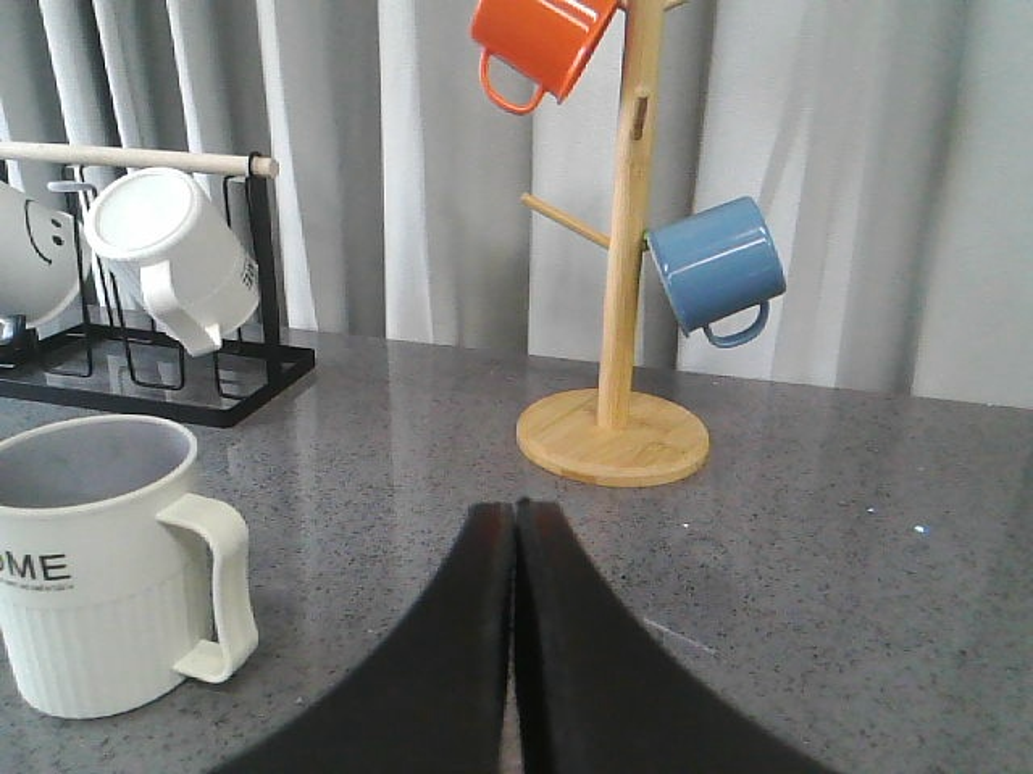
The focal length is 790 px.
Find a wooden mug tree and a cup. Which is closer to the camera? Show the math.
Wooden mug tree: pixel (610, 436), depth ~ 54.0 cm
Cup: pixel (113, 595), depth ~ 30.0 cm
Depths: 30.0 < 54.0
Closer: cup
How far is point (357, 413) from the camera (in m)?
0.59
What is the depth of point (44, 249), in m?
0.56
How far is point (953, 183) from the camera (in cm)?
59.4
